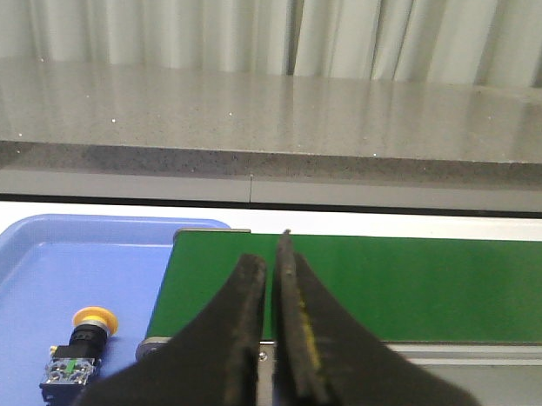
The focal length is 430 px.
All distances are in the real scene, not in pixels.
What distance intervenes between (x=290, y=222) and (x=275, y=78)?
0.609 m

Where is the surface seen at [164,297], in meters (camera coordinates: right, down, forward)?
(-0.090, 0.080, 0.367)

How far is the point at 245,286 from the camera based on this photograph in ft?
0.319

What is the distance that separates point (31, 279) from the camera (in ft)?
1.555

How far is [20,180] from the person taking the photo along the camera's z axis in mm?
614

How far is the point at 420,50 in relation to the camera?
1.128m

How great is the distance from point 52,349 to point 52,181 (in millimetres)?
323

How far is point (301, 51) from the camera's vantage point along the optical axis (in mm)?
1113

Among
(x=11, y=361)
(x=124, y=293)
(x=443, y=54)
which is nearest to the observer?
(x=11, y=361)

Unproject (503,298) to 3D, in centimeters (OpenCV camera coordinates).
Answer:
(20.3, 8.3, 37.9)

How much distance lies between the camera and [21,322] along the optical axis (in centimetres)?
41.9

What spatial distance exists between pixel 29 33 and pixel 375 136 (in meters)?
0.917

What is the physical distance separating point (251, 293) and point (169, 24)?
1116mm

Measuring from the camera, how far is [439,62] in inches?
45.09

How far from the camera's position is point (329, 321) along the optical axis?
0.082 metres

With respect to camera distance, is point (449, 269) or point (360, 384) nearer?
point (360, 384)

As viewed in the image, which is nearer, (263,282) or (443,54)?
(263,282)

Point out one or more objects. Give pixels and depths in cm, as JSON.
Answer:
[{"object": "blue tray", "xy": [45, 262], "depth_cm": 50.0}, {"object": "button", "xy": [78, 351], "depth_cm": 35.9}]
